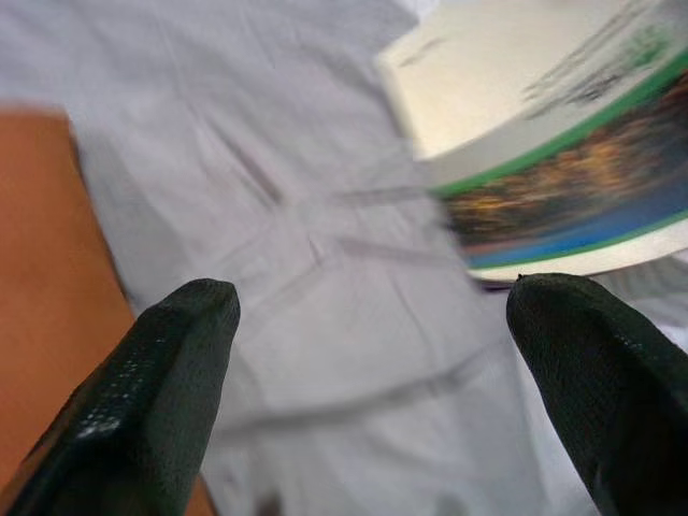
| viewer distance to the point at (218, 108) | 40.6 cm |
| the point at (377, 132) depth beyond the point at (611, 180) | 10.6 cm |
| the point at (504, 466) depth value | 19.8 cm |
